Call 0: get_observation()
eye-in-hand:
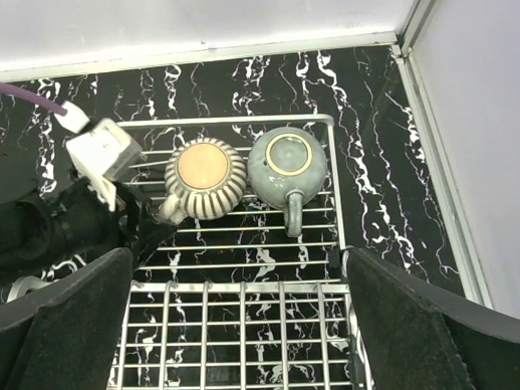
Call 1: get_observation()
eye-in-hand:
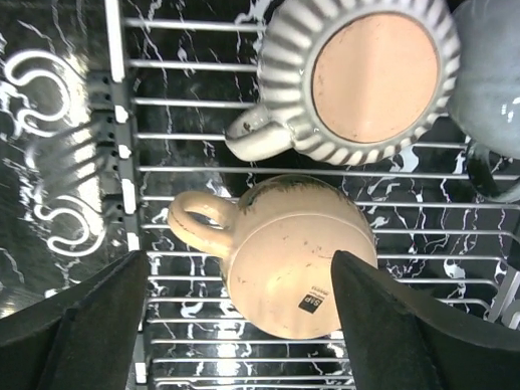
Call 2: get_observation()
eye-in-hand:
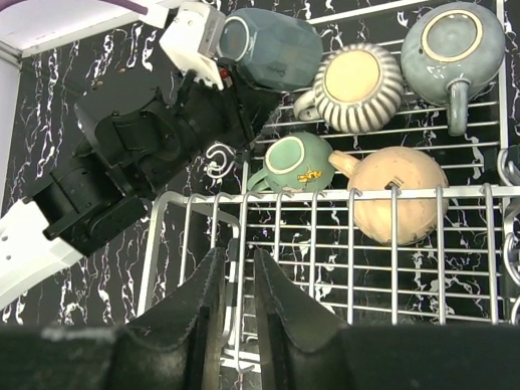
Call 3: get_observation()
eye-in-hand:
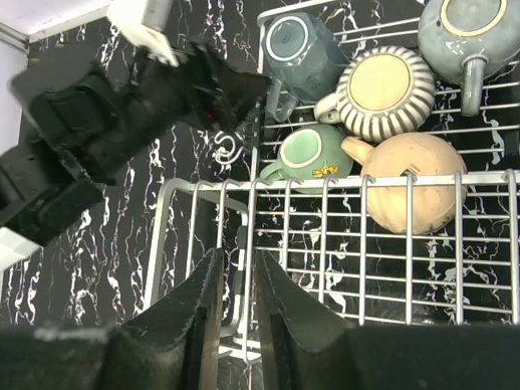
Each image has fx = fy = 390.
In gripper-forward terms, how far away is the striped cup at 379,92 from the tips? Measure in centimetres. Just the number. 26.2
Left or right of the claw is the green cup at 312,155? right
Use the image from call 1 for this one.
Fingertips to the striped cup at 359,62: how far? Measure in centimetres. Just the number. 10.3
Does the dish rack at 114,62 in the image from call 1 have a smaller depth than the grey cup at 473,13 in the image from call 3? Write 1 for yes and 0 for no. 1
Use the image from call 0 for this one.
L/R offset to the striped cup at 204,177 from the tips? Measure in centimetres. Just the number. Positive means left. +4.2
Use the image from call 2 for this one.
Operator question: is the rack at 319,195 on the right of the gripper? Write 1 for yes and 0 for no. 1
